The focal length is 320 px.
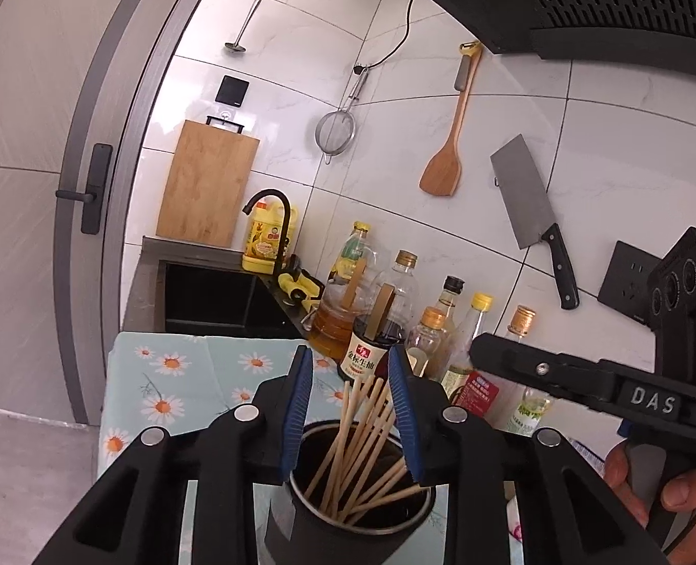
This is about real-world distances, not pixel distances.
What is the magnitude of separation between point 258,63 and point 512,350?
1040mm

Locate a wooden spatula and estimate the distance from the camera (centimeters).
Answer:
[446, 159], 57.8 centimeters

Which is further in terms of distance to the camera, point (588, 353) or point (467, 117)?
point (467, 117)

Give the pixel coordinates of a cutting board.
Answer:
[208, 189]

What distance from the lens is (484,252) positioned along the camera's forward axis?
0.506m

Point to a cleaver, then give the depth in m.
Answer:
[531, 210], 0.425 m

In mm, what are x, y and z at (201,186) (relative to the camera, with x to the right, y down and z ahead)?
(-446, -290, 859)

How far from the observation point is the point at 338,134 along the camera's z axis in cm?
88.2

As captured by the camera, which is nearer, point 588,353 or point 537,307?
point 588,353

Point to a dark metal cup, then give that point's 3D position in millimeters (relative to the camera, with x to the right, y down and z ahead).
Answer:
[351,543], at (1, 147, 134)

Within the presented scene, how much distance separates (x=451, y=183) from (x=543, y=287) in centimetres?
26.9

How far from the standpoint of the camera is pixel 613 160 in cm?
31.3

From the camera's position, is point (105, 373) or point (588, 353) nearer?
point (588, 353)

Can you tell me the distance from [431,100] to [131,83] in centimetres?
85.7

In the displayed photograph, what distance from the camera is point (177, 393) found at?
388 millimetres

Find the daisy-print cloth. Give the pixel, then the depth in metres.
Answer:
[172,384], 0.400 metres

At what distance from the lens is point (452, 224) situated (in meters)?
0.569

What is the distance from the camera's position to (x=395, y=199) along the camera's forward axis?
0.711 metres

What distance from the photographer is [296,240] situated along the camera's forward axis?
3.614 ft

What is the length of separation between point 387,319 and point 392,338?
1.34 inches

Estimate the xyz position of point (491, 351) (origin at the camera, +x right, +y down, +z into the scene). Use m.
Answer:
(0.069, 0.034, 0.140)

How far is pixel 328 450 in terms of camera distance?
0.716 ft
